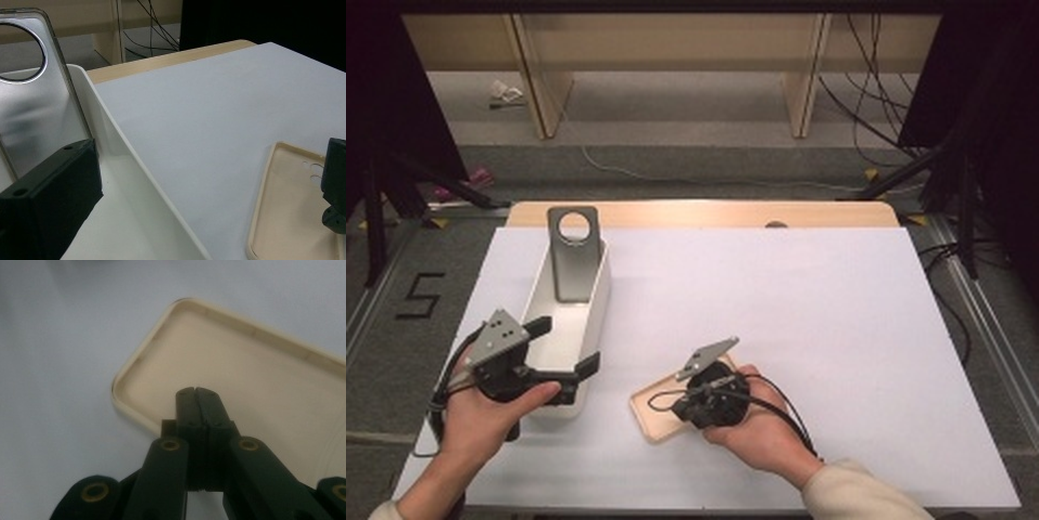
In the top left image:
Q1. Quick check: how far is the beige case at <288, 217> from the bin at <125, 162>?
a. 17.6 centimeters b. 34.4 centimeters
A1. a

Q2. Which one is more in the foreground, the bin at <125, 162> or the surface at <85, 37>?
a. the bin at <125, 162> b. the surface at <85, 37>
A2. a

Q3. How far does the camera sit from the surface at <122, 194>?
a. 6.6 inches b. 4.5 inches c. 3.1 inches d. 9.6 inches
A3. d

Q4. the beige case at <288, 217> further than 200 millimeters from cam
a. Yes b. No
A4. a

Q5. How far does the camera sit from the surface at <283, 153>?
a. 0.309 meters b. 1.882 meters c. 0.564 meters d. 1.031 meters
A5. a

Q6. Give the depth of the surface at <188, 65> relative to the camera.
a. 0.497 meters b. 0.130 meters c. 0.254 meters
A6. a

